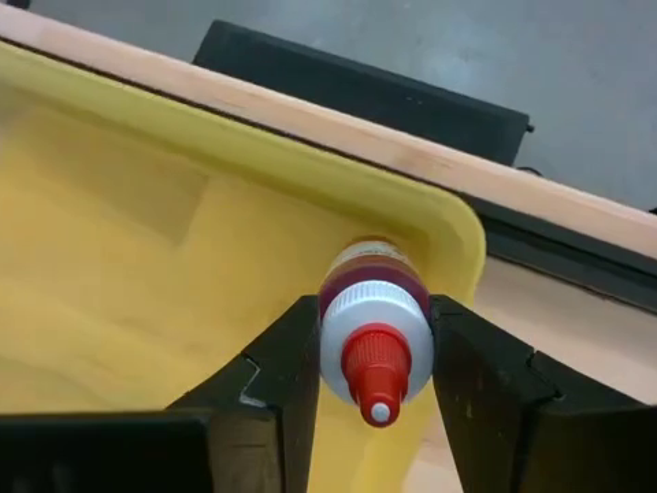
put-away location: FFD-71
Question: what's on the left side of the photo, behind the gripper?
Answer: it's the inside of a yellow bin or tray.

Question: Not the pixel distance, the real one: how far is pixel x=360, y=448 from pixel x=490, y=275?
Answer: around 0.099 m

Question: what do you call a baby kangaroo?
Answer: a joey

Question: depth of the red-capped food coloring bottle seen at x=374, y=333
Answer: around 0.095 m

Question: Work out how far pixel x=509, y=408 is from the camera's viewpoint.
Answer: around 0.069 m

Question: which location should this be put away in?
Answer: location FFD-71

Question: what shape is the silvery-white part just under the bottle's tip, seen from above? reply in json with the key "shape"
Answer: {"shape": "round"}

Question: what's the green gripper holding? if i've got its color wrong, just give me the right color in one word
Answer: black

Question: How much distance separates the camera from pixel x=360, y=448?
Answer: around 0.202 m

